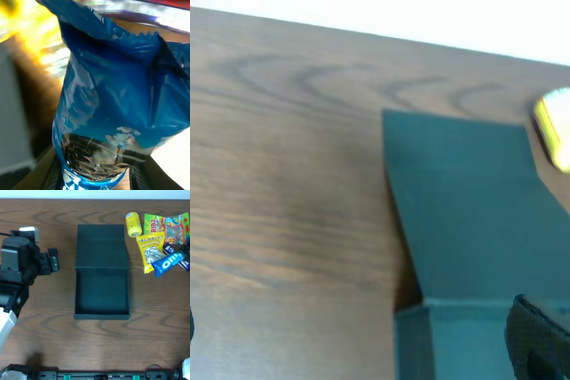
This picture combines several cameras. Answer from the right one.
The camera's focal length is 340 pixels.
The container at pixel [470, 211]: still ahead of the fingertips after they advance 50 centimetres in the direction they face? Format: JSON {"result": false}
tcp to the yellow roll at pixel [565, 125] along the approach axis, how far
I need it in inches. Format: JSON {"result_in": 13.4}
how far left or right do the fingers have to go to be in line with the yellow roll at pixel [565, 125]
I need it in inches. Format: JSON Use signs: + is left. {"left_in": -10.6}
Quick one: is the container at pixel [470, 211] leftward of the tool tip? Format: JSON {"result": false}
